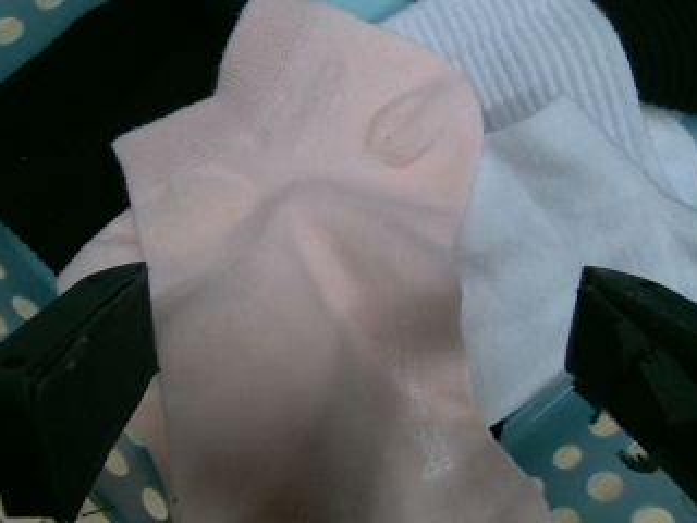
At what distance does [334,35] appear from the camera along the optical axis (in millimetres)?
128

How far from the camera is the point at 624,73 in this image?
13.3 cm

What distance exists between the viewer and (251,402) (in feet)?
0.323

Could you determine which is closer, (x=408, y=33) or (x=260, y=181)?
(x=260, y=181)

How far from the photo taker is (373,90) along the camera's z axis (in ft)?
0.428

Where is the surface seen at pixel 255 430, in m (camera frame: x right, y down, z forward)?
(-0.020, 0.036, 0.099)

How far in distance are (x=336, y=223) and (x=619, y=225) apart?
0.272 ft

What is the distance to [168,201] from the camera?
0.113m

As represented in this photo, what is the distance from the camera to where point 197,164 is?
12.4cm

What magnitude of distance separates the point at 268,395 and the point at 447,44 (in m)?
0.107

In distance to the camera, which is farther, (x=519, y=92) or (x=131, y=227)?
(x=519, y=92)

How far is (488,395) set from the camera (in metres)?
0.145

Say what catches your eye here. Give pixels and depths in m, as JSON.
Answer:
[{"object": "white sock", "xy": [565, 219], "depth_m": 0.135}, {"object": "pale pink sock", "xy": [314, 284], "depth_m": 0.104}, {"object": "black sock", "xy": [64, 118], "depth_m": 0.132}]

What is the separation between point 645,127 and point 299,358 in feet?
0.398

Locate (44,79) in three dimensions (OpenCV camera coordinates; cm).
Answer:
(-8.8, -5.3, 13.0)

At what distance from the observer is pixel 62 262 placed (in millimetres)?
134
